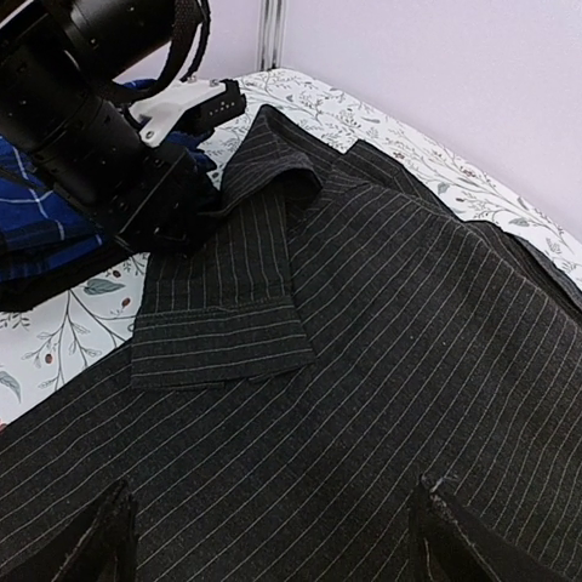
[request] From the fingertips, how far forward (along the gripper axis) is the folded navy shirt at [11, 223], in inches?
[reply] 7.3 in
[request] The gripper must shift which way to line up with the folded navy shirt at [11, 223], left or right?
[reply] Left
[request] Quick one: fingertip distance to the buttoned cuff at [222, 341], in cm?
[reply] 17.4 cm
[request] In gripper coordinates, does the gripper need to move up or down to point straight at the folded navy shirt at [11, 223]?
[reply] Up
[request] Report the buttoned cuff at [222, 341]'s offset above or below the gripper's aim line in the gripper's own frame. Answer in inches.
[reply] 2.2 in down
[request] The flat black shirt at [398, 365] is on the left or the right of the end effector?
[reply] Right
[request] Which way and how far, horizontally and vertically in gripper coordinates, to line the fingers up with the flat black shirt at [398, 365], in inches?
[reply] 3.5 in right, 2.9 in down
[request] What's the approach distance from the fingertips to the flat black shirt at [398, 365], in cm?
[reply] 15.8 cm
